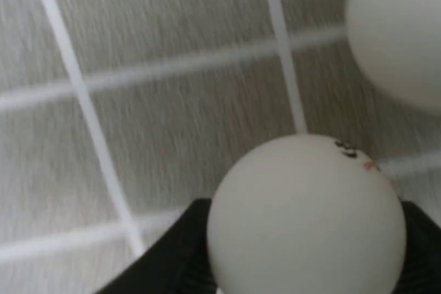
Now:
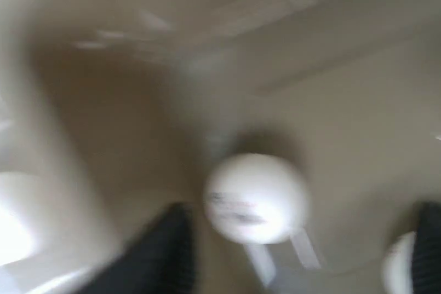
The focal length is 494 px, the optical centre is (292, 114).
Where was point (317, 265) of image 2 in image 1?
out of view
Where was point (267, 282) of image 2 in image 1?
out of view
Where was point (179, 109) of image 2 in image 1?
out of view
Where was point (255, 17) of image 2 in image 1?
out of view
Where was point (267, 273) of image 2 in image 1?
out of view
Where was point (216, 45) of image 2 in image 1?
out of view
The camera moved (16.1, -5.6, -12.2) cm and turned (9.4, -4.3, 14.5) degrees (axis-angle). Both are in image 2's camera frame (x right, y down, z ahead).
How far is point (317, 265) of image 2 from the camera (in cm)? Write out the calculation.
Match in image 1: out of view, so can't triangulate
Depth by eye ~ 24.8 cm
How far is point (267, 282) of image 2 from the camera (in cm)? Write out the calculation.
Match in image 1: out of view, so can't triangulate
Depth by eye ~ 24.8 cm
